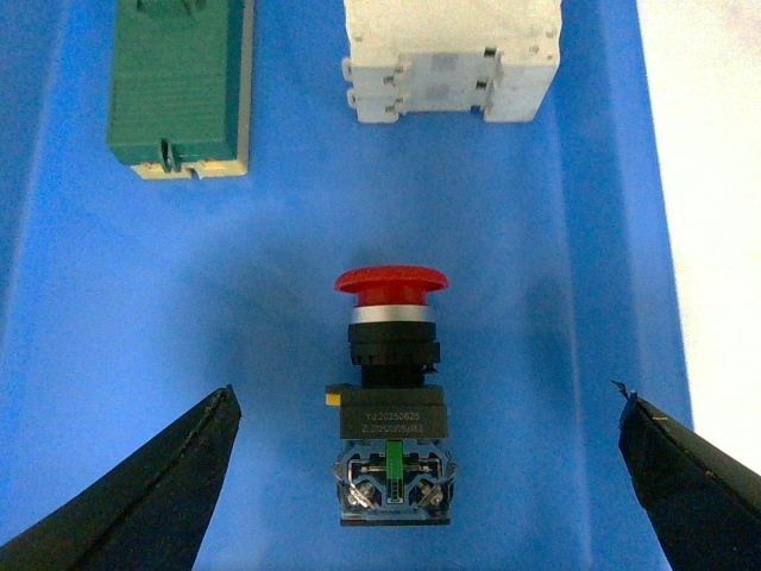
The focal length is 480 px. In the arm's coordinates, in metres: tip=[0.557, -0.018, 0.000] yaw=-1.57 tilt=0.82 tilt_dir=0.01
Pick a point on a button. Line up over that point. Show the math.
Button: pixel (390, 409)
Spot straight below the gripper: (408, 404)
Error right in the picture ~ -0.006 m
Error up in the picture ~ -0.002 m
Picture right, in the arm's axes = (cos(yaw), sin(yaw)) = (cos(-1.57), sin(-1.57)) = (0.001, -1.000)
Picture up, in the arm's axes = (-sin(yaw), cos(yaw)) = (1.000, 0.001)
Move = error right * picture right + error up * picture up = -0.006 * (0.001, -1.000) + (-0.002) * (1.000, 0.001) = (-0.002, 0.006) m
Goal = tip + move = (0.557, -0.018) + (-0.002, 0.006) = (0.555, -0.012) m
Distance to move = sqrt((-0.002)**2 + 0.006**2) = 0.006 m
Lined up before moving (within 0.02 m)? 0.006 < 0.02, so yes
